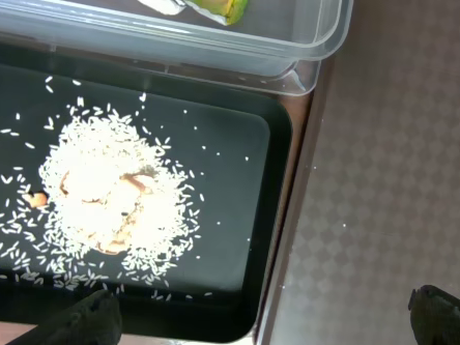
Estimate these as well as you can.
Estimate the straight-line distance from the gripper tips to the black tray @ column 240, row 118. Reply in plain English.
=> Around 20.1 centimetres, I'd say.
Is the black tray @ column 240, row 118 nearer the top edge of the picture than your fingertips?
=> Yes.
